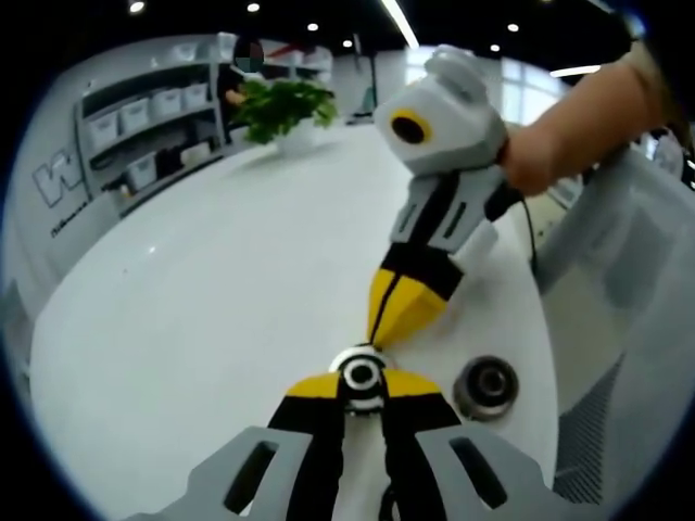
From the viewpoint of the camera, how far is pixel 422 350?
0.497 ft

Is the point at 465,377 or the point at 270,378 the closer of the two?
the point at 465,377

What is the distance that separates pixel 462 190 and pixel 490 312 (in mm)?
108

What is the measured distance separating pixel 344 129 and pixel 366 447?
5.094ft

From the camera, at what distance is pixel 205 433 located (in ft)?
0.329

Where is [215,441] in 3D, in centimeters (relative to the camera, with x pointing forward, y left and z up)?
(9.8, 9.3, -11.5)

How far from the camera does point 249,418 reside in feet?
0.378

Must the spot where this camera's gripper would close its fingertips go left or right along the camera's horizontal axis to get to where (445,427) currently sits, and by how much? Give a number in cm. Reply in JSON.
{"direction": "right", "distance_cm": 2.8}

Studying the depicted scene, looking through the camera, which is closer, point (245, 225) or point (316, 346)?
point (316, 346)

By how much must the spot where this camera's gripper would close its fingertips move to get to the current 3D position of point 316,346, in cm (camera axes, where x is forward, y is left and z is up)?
(4.5, 3.3, 0.0)

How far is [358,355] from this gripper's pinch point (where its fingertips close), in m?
0.019

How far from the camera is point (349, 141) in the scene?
869 millimetres

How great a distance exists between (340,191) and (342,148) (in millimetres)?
460

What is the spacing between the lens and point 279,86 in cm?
52.8

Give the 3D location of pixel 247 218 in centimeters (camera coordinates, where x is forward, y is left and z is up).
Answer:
(34.2, 17.8, 7.9)

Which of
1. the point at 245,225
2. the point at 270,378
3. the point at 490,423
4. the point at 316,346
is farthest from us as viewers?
the point at 245,225

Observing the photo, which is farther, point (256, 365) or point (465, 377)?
point (256, 365)

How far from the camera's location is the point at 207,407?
0.117 metres

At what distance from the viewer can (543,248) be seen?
208mm

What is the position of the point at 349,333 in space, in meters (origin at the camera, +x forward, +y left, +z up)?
(0.167, 0.005, -0.050)

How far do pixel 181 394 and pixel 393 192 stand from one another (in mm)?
391

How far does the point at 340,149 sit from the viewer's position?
0.723m

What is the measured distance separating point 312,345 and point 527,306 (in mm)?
191

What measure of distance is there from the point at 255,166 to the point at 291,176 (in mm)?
265

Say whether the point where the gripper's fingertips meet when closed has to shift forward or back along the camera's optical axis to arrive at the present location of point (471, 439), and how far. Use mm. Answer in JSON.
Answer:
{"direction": "back", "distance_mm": 65}

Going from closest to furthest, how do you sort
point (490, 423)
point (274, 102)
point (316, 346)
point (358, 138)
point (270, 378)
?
1. point (490, 423)
2. point (270, 378)
3. point (316, 346)
4. point (274, 102)
5. point (358, 138)

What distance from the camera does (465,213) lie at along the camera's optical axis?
0.117 meters
